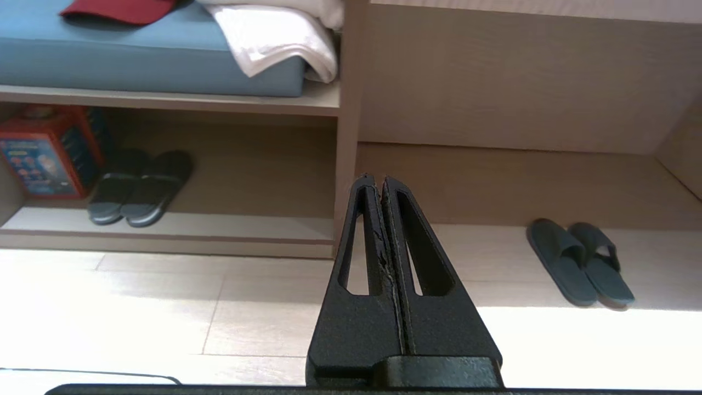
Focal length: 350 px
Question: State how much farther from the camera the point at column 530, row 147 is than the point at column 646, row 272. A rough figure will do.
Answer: 0.37 meters

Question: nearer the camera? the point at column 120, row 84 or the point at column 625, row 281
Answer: The point at column 120, row 84

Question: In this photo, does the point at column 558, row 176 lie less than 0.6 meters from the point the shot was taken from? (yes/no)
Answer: No

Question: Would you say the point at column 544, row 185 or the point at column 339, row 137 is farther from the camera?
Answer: The point at column 544, row 185

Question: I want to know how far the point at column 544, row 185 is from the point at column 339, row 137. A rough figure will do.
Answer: 0.83 meters

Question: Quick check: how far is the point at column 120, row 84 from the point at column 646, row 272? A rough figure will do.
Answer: 1.29 meters

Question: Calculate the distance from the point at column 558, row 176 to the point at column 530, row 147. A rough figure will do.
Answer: 0.16 meters

